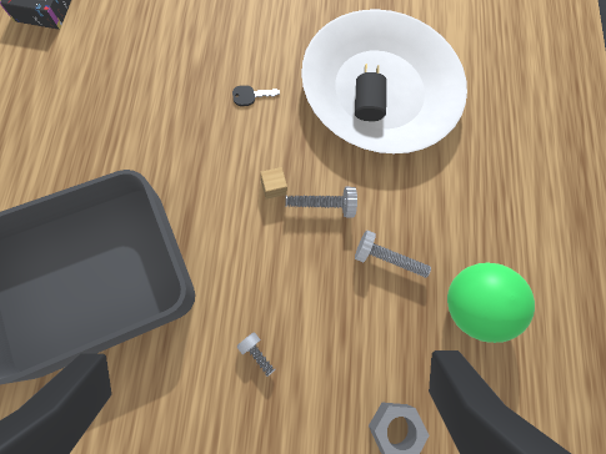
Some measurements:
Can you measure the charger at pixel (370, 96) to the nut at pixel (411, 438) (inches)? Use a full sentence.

Measured in 3D, the distance from the charger at pixel (370, 96) to the nut at pixel (411, 438) is 12.1 inches.

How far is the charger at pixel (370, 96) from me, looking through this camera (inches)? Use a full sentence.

From the viewpoint of this photo, the charger at pixel (370, 96) is 15.1 inches away.

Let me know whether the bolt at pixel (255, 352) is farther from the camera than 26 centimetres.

Yes

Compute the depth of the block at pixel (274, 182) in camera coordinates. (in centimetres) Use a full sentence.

From the lens, the block at pixel (274, 182) is about 36.2 centimetres away.

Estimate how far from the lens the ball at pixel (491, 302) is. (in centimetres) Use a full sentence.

The estimated depth of the ball at pixel (491, 302) from the camera is 30.5 centimetres.

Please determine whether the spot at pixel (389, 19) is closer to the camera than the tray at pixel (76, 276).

No

